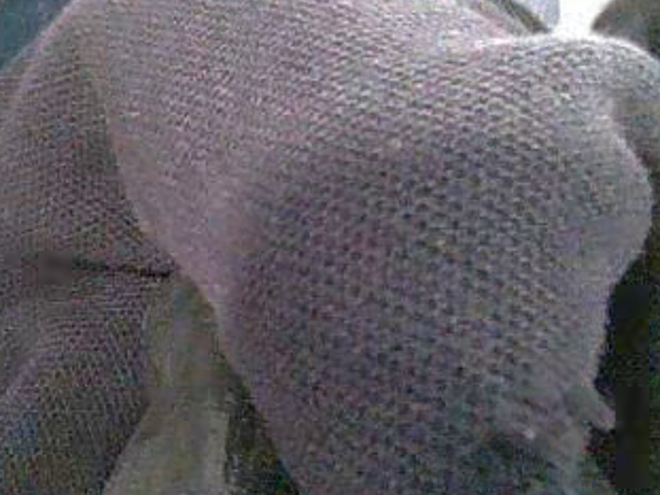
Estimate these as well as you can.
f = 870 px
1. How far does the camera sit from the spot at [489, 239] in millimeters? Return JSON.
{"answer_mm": 56}
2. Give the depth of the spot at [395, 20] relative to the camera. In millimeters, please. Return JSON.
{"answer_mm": 67}
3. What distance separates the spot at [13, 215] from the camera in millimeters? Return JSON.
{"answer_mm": 103}
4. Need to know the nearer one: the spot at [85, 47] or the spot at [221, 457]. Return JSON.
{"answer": "spot at [221, 457]"}
